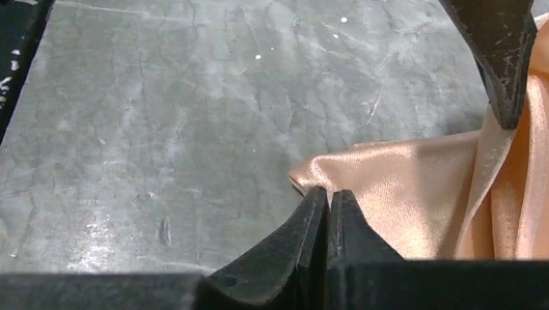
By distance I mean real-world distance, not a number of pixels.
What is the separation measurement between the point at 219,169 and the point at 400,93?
7.9 cm

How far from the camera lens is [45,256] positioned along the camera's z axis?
0.145m

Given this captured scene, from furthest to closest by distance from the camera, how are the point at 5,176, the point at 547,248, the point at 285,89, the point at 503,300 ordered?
the point at 285,89, the point at 5,176, the point at 547,248, the point at 503,300

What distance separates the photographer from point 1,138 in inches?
6.40

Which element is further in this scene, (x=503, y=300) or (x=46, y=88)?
(x=46, y=88)

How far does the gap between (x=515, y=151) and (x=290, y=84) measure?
8.8cm

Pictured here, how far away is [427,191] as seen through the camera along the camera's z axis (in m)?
0.152

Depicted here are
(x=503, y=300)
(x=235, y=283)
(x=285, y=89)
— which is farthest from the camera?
(x=285, y=89)

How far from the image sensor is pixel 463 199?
0.149 m

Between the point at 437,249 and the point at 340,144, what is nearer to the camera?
the point at 437,249

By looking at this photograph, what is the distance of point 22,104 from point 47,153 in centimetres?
2.3

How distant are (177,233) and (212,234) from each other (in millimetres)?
10

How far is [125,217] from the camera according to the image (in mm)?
151

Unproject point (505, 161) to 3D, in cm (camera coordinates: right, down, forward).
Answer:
(7.8, 0.2, 14.1)

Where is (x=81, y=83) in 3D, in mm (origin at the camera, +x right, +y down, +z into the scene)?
(-69, -26, 175)

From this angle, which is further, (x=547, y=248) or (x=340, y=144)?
(x=340, y=144)

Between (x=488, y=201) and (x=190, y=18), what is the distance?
0.454ft

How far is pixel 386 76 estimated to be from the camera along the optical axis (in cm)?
18.5

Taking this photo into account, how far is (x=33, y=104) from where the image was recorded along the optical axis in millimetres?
170

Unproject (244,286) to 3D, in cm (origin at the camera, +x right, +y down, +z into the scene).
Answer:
(-0.4, 2.1, 7.3)

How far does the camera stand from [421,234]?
0.480 feet

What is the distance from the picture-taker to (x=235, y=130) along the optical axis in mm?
169

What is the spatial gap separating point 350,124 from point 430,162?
0.034 meters
